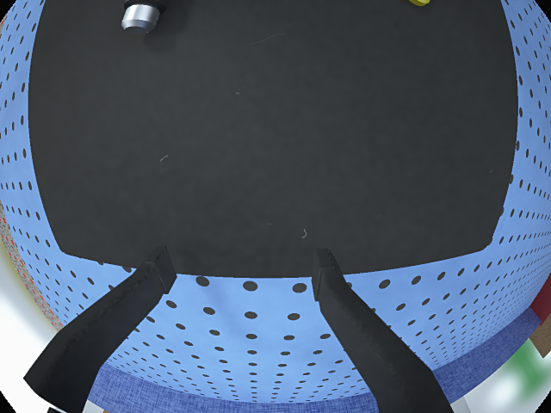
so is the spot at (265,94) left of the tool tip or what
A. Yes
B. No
B
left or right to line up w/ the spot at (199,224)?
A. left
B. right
A
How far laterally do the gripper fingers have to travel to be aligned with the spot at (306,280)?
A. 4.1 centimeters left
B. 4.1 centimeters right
B
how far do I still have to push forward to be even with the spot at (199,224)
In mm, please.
15 millimeters
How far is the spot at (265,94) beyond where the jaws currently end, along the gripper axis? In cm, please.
1.8 centimeters
